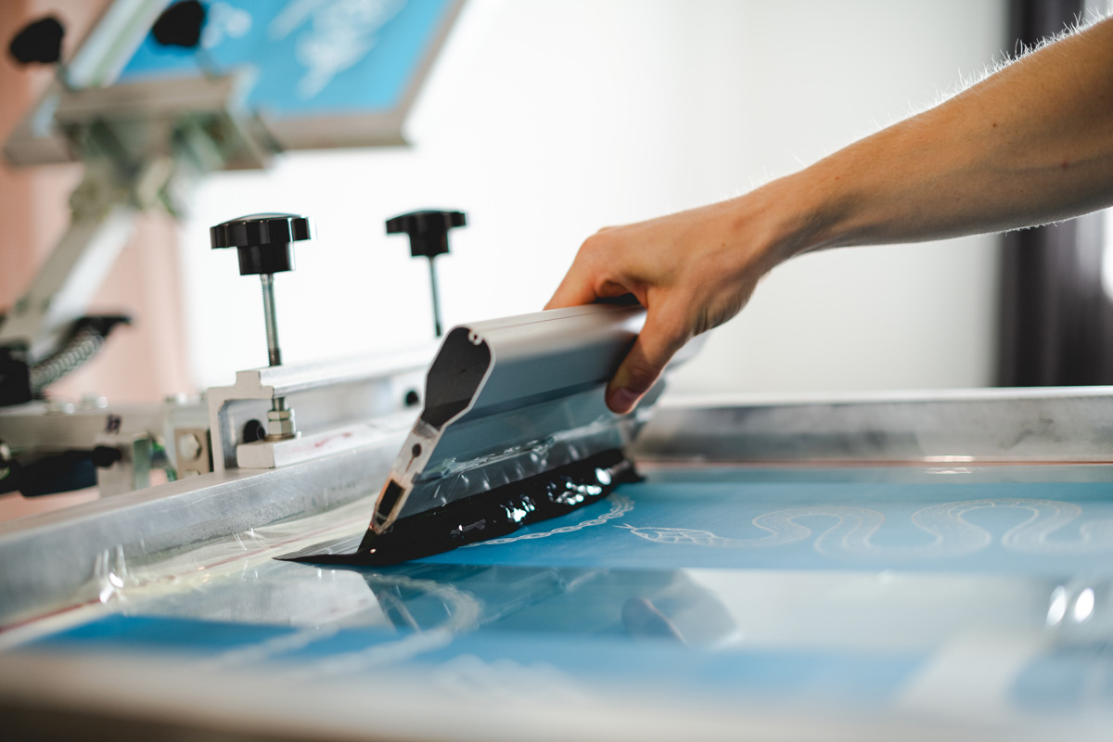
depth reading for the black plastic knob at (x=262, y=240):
72.1 cm
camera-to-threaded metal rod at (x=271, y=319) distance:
75.4 cm
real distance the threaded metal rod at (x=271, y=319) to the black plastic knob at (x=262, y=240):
5.1 cm
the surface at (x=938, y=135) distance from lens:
75.0 cm
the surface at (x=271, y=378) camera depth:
73.3 cm
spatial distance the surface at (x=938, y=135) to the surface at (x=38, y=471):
53.2 cm
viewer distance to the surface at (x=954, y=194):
75.9 cm
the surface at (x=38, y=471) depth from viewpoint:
83.0 cm
